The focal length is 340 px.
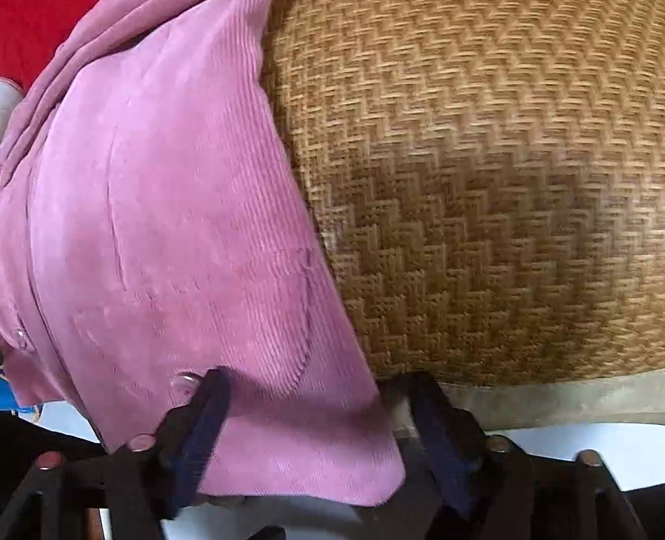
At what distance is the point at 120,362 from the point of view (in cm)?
14.4

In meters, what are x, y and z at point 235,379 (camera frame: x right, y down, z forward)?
(-0.036, 0.041, 0.120)

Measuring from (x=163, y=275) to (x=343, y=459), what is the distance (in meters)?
0.104

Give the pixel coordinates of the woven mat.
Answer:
(503, 143)

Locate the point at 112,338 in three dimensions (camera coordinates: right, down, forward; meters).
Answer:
(-0.109, 0.034, 0.142)

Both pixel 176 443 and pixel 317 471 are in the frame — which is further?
pixel 317 471

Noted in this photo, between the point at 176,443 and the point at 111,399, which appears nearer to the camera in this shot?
the point at 176,443

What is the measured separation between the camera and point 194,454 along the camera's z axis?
0.255 ft

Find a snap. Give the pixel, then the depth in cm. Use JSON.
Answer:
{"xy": [185, 382], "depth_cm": 13.0}

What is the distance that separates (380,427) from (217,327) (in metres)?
0.071

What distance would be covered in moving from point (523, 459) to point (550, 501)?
0.049 ft

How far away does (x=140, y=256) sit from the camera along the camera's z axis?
130 mm

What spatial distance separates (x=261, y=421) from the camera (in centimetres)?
12.3

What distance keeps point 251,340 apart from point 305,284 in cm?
2.8

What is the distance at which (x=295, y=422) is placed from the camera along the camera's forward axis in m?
0.120

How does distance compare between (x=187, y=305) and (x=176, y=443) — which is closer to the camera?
(x=176, y=443)

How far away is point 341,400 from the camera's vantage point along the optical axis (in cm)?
11.6

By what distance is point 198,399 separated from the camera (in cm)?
9.6

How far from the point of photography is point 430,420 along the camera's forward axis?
9.2cm
